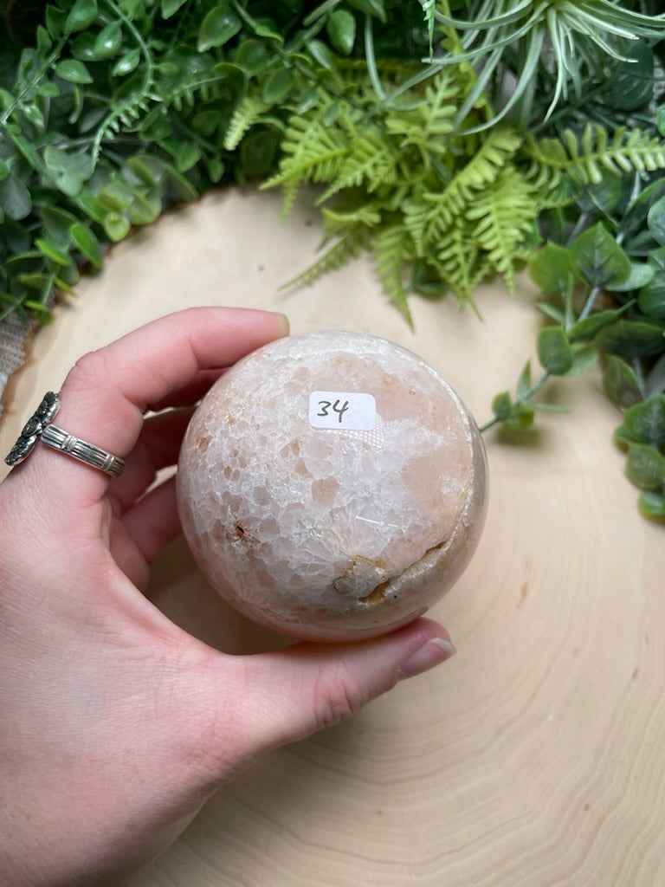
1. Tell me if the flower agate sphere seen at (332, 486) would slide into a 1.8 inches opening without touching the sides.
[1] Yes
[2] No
[2]
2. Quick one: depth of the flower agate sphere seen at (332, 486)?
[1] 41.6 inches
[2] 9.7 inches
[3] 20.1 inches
[2]
